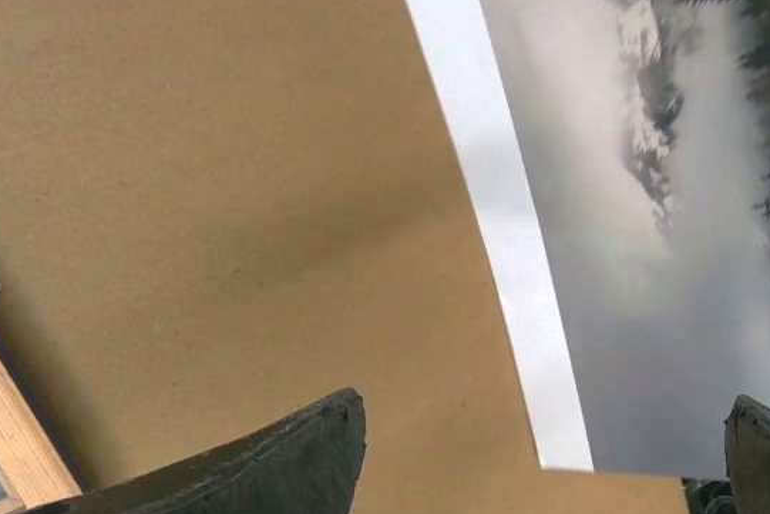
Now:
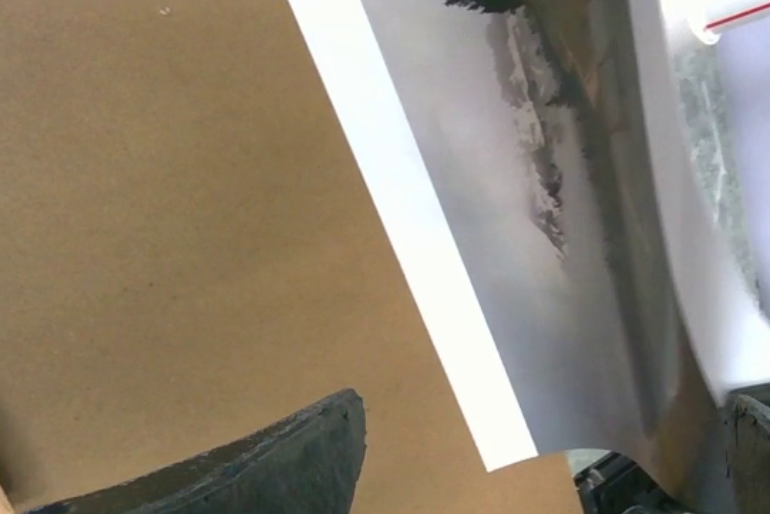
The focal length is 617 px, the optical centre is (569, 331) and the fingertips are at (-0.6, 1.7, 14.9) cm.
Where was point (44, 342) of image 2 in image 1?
[129, 335]
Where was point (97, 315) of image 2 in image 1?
[182, 305]
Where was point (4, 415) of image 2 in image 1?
[91, 412]
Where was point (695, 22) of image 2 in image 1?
out of view
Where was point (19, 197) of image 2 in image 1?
[99, 176]
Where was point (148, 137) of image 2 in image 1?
[233, 103]
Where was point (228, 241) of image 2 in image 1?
[318, 220]
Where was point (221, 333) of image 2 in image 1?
[310, 323]
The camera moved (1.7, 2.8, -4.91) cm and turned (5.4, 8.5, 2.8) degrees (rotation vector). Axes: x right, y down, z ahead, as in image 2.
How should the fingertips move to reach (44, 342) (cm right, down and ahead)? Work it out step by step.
Same point in image 1: (129, 335)
Lens distortion: small
Corrected for the turn = (129, 335) rotated by (-5.4, -8.5, -2.8) degrees = (-28, 425)
Disparity in y = 425 − 342 = 83 px
Pixels from centre = 425 − 331 = 94 px
Depth = (focal length × move down − pixels from centre × move ahead) ÷ disparity = (617 × 2.8 − 94 × (-4.91)) ÷ 83 = (1727.6 − (-461.54)) ÷ 83 = 2189.14 ÷ 83 = 26.4 cm
Right of the camera ≈ -22.8 cm
Down from the camera ≈ 0.5 cm
Offset = (right, down, depth) − fingertips = (-22.8, 0.5, 26.4) − (-0.6, 1.7, 14.9) = (-22.2, -1.2, 11.5) cm
Between the fingers? no
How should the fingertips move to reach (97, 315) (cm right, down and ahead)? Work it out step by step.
Same point in image 1: (182, 305)
Lens distortion: small
Corrected for the turn = (182, 305) rotated by (-5.4, -8.5, -2.8) degrees = (40, 387)
Disparity in y = 387 − 315 = 72 px
Pixels from centre = 387 − 331 = 56 px
Depth = (focal length × move down − pixels from centre × move ahead) ÷ disparity = (617 × 2.8 − 56 × (-4.91)) ÷ 72 = (1727.6 − (-274.96)) ÷ 72 = 2002.56 ÷ 72 = 27.8 cm
Right of the camera ≈ -21.6 cm
Down from the camera ≈ -0.7 cm
Offset = (right, down, depth) − fingertips = (-21.6, -0.7, 27.8) − (-0.6, 1.7, 14.9) = (-21.0, -2.4, 12.9) cm
Between the fingers? no
